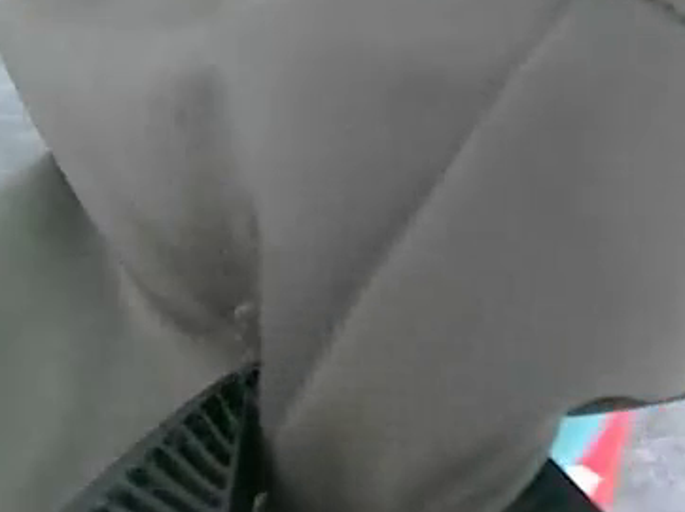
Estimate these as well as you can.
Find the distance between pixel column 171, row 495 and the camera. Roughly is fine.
Approx. 10cm
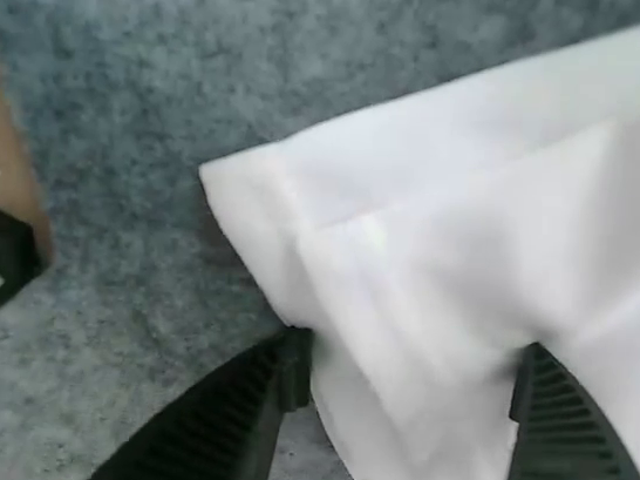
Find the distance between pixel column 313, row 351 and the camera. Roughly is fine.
Approx. 12cm
